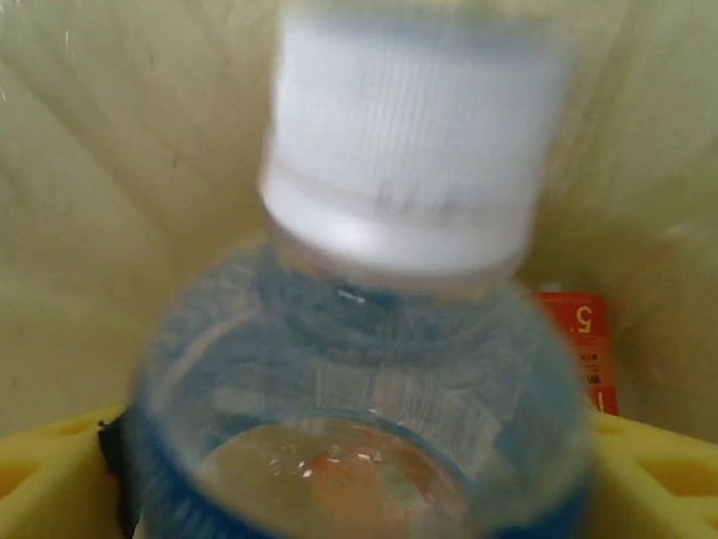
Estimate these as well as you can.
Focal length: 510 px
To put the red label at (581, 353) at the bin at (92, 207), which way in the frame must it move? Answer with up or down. up
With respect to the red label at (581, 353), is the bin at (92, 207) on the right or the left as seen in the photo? left
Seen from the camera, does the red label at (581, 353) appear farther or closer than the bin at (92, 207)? farther
